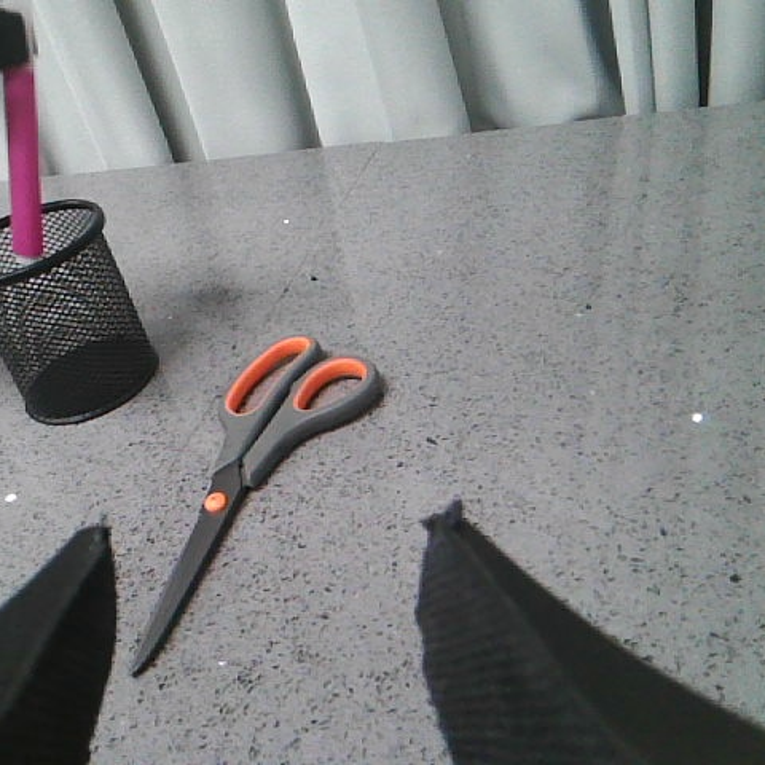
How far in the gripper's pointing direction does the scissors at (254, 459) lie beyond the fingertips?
22.6 cm.
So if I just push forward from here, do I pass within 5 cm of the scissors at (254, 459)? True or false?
False
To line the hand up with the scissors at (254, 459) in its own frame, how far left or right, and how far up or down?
0.7 cm to the left / 9.8 cm down.
